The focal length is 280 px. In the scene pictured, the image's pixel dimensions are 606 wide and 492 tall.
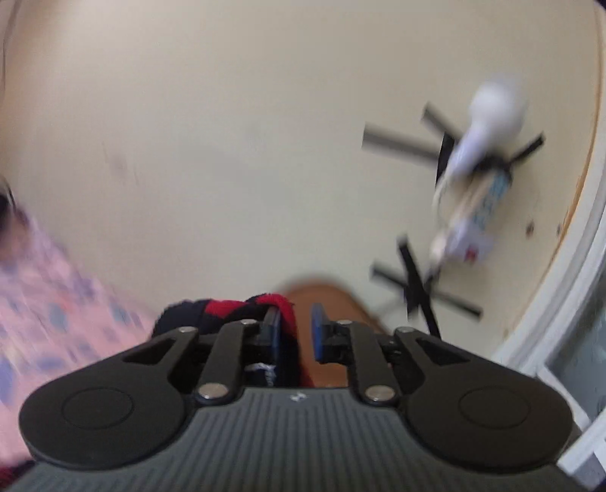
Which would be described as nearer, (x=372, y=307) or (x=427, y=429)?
(x=427, y=429)

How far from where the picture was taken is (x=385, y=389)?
0.198ft

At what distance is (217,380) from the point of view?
0.064 m

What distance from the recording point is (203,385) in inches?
2.40

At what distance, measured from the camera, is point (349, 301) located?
1.190ft

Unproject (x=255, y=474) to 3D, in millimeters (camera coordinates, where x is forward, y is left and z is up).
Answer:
(38, 9, -38)

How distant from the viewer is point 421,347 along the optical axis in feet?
0.261

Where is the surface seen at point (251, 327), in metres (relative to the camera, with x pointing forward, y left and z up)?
(0.093, 0.018, -0.025)

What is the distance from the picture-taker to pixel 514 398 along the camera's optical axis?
0.049 m

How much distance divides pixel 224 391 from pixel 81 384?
40mm

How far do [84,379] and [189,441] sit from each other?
3.8cm

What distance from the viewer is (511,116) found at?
0.202m

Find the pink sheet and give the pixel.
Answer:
(45, 302)

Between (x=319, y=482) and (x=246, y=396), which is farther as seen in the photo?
(x=246, y=396)

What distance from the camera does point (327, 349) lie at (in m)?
0.091

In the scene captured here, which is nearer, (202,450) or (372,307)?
(202,450)

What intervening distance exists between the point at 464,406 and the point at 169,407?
0.067 m

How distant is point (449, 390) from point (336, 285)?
30.9 cm
